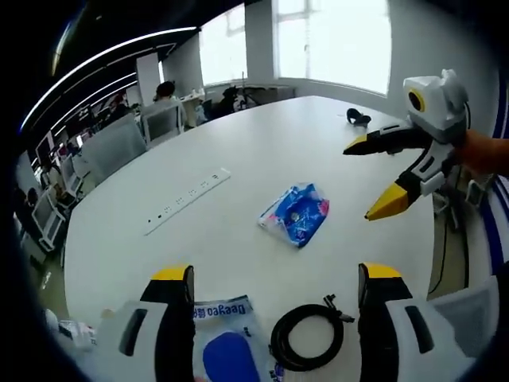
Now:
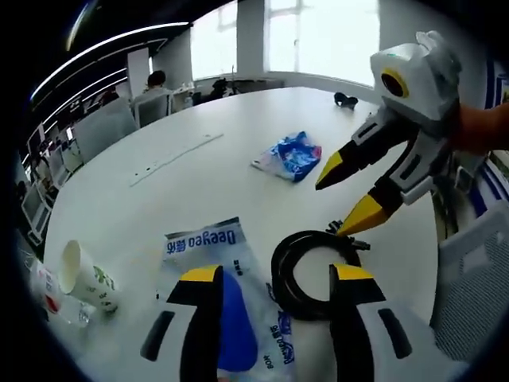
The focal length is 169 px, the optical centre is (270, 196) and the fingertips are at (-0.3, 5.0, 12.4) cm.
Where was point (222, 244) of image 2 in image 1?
[234, 314]
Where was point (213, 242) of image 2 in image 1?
[227, 313]
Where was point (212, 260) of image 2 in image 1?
[227, 325]
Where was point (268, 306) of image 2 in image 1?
[268, 357]
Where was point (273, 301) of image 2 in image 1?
[271, 355]
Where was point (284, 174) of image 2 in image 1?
[289, 240]
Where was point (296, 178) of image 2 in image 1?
[300, 244]
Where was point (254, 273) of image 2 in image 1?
[260, 337]
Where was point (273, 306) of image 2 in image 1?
[271, 357]
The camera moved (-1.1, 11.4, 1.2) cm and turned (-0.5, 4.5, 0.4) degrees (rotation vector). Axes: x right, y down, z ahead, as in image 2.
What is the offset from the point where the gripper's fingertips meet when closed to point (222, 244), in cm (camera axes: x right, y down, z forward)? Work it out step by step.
Match in image 1: (234, 314)
Lens distortion: too large to triangulate
Depth by eye ~ 18.0 cm
Right of the camera ~ -5.5 cm
Down from the camera ~ 5.5 cm
Offset = (right, down, depth) - fingertips = (-5.5, 5.5, 18.0) - (-0.3, 5.0, 12.4) = (-5.2, 0.5, 5.6) cm
Between the fingers? no
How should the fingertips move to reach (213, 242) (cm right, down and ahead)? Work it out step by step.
Match in image 1: (227, 313)
Lens distortion: too large to triangulate
Depth by eye ~ 17.8 cm
Right of the camera ~ -6.5 cm
Down from the camera ~ 5.2 cm
Offset = (right, down, depth) - fingertips = (-6.5, 5.2, 17.8) - (-0.3, 5.0, 12.4) = (-6.2, 0.2, 5.4) cm
Between the fingers? no
